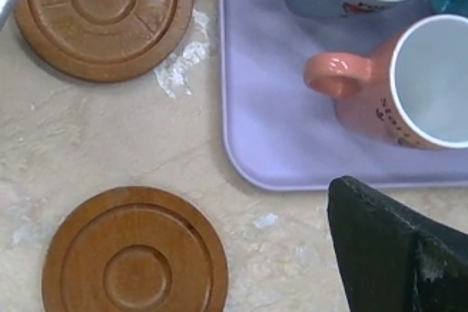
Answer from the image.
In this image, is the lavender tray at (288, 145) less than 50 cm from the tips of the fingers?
Yes
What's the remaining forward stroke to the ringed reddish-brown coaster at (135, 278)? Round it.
About 0.06 m
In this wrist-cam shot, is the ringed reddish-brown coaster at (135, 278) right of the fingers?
No
